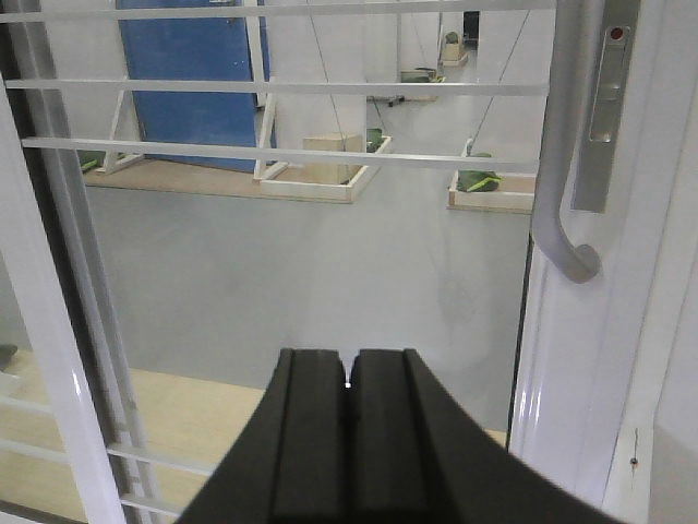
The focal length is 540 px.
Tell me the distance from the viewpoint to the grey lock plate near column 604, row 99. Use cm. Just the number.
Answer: 43.2
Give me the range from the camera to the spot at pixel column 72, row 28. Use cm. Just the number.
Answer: 57.5
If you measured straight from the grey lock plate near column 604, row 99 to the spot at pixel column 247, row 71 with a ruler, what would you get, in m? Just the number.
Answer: 0.319
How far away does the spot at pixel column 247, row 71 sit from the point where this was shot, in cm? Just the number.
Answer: 52.3
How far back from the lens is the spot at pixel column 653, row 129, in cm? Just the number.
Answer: 43.7
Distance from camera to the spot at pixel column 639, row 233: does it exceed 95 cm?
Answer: no
